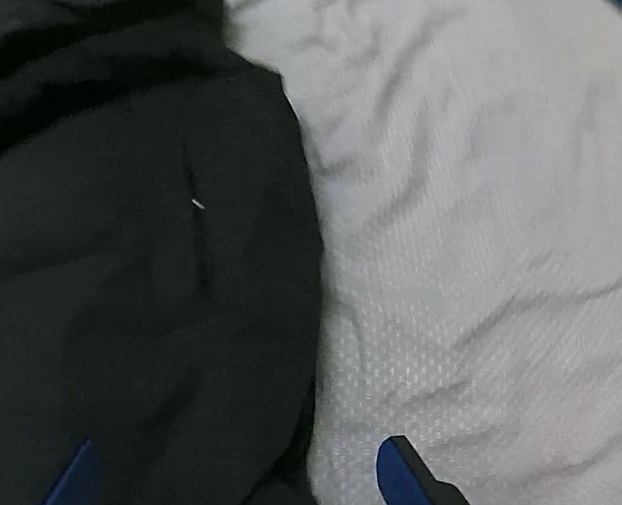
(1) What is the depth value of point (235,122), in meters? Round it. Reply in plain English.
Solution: In this image, the depth of point (235,122) is roughly 0.24 m.
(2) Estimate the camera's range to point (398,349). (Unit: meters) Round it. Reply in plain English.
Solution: Point (398,349) appears at a camera distance of 0.22 m.
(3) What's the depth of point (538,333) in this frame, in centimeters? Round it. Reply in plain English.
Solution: Seen from the camera, point (538,333) lies at a depth of 21 cm.
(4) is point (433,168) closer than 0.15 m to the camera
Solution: no
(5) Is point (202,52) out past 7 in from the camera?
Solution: yes
